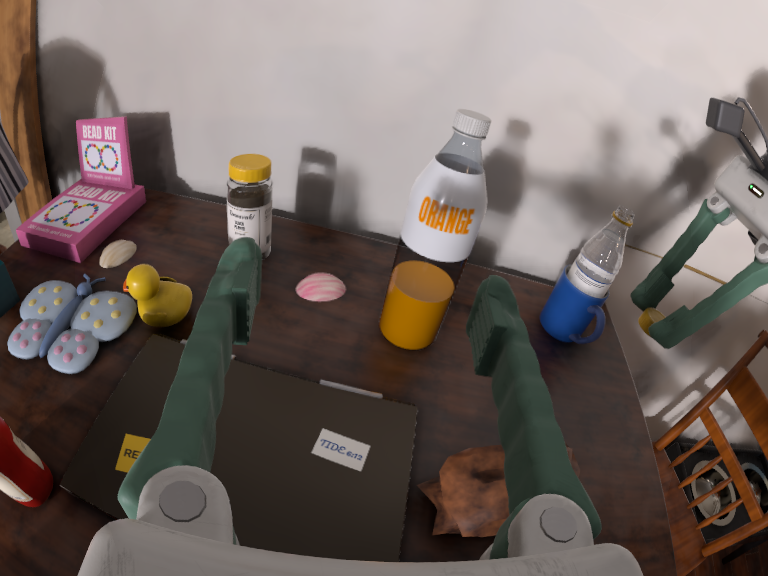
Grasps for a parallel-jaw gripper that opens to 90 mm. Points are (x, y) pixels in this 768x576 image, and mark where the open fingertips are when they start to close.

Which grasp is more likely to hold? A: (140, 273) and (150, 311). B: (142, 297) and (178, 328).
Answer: A

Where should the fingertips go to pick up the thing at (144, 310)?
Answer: [[118, 308], [167, 273]]

